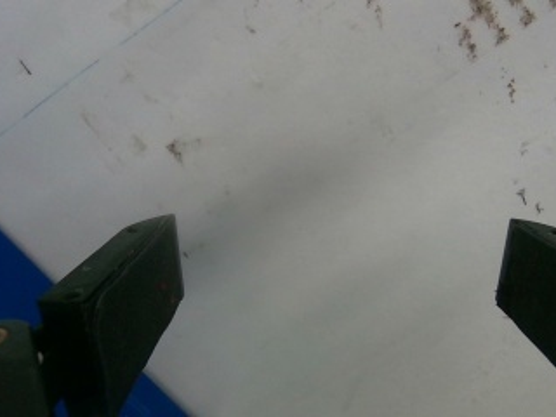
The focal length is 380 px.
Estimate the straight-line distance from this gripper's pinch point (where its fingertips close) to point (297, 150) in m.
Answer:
0.05

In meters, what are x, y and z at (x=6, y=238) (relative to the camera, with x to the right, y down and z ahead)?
(-0.109, 0.012, 0.158)

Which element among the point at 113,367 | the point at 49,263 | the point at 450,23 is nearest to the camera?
the point at 113,367

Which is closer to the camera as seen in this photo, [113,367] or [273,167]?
[113,367]

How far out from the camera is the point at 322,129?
0.15m

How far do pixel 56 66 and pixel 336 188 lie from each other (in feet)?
0.38

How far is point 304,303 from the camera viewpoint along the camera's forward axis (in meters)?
0.17

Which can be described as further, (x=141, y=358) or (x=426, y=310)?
(x=426, y=310)

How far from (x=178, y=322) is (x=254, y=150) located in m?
0.09

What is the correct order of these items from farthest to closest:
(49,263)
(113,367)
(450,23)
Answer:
1. (49,263)
2. (450,23)
3. (113,367)

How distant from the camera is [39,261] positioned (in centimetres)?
16.3

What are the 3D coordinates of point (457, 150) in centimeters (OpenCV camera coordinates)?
(7.6, -2.5, 15.5)

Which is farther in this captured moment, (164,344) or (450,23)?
(164,344)

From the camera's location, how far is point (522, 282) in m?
0.08

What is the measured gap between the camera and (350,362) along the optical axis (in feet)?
0.59

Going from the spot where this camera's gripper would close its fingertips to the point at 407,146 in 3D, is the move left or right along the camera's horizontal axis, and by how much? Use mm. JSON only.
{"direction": "right", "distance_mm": 37}

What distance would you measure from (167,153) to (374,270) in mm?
101

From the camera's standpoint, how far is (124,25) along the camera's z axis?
13.7 cm

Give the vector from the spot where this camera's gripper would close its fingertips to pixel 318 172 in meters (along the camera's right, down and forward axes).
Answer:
(0.001, -0.022, 0.043)

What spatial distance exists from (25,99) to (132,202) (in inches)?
2.07

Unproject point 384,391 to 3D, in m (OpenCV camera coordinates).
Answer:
(0.054, 0.092, 0.185)

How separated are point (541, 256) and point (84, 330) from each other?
8.9cm

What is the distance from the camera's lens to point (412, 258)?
0.17 metres

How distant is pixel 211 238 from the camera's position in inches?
6.39

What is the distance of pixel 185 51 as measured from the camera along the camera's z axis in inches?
5.51

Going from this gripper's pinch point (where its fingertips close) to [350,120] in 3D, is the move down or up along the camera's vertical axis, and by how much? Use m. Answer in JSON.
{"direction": "up", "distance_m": 0.043}

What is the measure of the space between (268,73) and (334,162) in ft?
0.14
